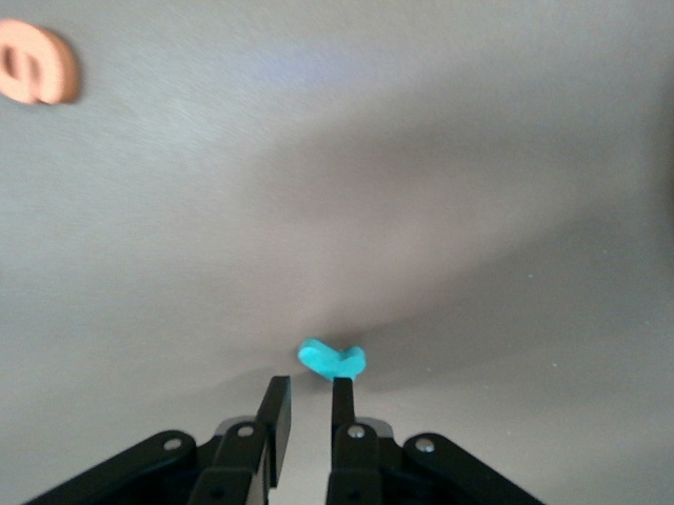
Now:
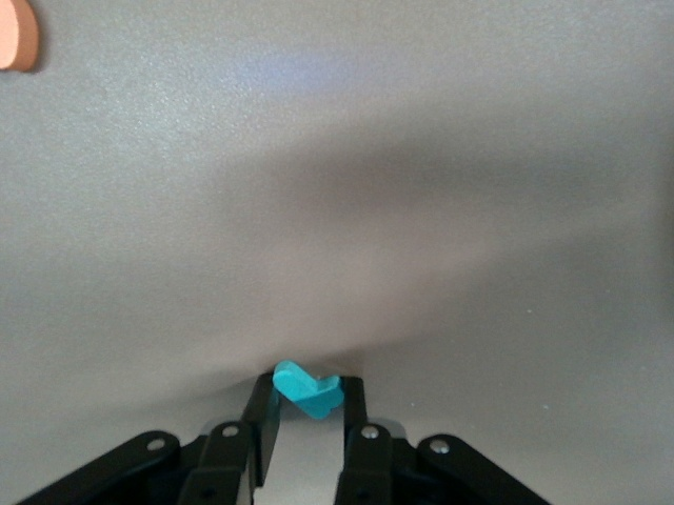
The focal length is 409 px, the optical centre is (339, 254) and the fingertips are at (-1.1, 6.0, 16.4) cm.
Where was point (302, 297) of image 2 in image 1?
[321, 278]
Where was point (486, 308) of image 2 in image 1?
[490, 277]
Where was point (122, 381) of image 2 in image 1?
[167, 365]
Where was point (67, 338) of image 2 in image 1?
[119, 329]
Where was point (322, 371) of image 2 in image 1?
[344, 344]
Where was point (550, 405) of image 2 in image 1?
[558, 363]
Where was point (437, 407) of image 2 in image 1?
[451, 370]
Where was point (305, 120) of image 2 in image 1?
[308, 120]
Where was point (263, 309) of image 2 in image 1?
[287, 292]
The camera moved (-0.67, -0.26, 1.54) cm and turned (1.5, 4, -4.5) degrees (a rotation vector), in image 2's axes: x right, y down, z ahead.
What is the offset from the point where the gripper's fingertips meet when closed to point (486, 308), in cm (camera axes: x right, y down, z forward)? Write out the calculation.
Same point in image 1: (490, 277)
Lens distortion: small
Corrected for the turn = (490, 277) rotated by (-1.5, -4, 4.5) degrees = (456, 298)
Parallax in x = 456 - 486 = -30 px
Pixels from centre = 456 - 339 = 117 px
Depth = (focal length · move right - pixels from centre · move ahead) / parallax = (409 · (-0.67) - 117 · 1.54) / (-30) = (-274.03 - 180.18) / (-30) = -454.21 / (-30) = 15.1 cm
Right of the camera = (x - centre x) · depth / focal length = (486 - 339) · 15.1 / 409 = 5.4 cm
Down from the camera = (y - centre y) · depth / focal length = (308 - 254) · 15.1 / 409 = 2.0 cm
From the fingertips = (right, down, depth) - fingertips = (5.4, 2.0, 15.1) - (-1.1, 6.0, 16.4) = (6.5, -4.0, -1.3) cm
Between the fingers? no
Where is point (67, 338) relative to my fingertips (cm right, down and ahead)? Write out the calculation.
Same point in image 1: (119, 329)
Lens distortion: small
Corrected for the turn = (119, 329) rotated by (-1.5, -4, 4.5) degrees = (74, 324)
Parallax in y = 324 - 338 = -14 px
Pixels from centre = 324 - 254 = 70 px
Depth = (focal length · move down - pixels from centre · move ahead) / parallax = (409 · (-0.26) - 70 · 1.54) / (-14) = (-106.34 - 107.8) / (-14) = -214.14 / (-14) = 15.3 cm
Right of the camera = (x - centre x) · depth / focal length = (67 - 339) · 15.3 / 409 = -10.2 cm
Down from the camera = (y - centre y) · depth / focal length = (338 - 254) · 15.3 / 409 = 3.1 cm
From the fingertips = (right, down, depth) - fingertips = (-10.2, 3.1, 15.3) - (-1.1, 6.0, 16.4) = (-9.1, -2.9, -1.1) cm
Between the fingers? no
